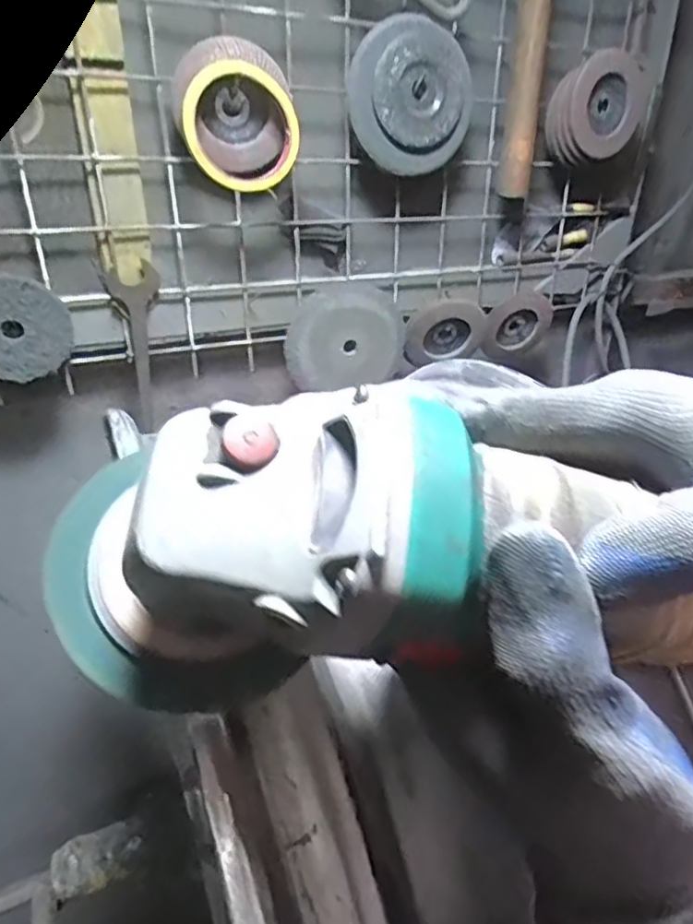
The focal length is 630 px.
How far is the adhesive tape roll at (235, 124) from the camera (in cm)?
52.6
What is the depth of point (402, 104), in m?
0.574
